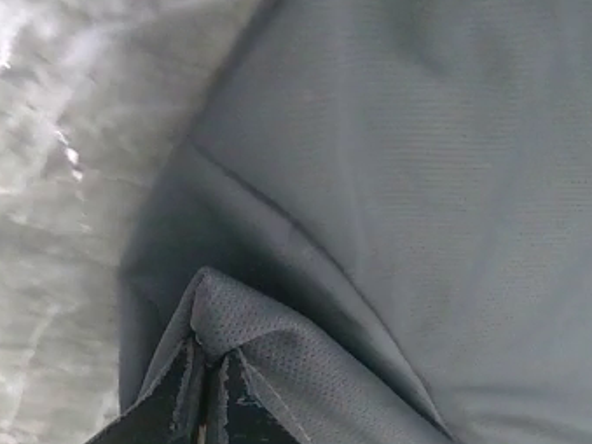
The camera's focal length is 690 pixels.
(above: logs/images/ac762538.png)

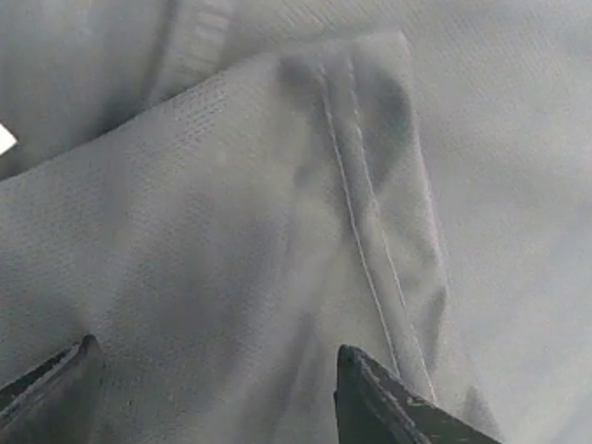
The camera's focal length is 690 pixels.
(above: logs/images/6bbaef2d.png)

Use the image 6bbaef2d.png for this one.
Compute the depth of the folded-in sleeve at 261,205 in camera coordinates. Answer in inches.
6.1
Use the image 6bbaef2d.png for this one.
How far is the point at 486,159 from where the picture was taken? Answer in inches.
7.1
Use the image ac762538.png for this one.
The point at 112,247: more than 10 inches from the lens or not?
Nope.
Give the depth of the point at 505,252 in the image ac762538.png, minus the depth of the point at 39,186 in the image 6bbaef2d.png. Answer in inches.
2.4
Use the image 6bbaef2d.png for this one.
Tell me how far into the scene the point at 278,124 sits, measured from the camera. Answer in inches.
6.0
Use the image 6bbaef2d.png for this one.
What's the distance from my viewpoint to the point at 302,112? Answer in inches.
6.0
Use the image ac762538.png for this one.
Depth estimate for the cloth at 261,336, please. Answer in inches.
6.2
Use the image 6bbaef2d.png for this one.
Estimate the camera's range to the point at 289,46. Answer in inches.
5.8
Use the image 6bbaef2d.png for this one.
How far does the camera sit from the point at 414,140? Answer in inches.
6.6
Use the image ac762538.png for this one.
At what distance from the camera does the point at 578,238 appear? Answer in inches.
7.9
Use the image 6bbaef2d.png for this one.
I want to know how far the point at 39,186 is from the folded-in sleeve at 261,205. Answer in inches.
1.9
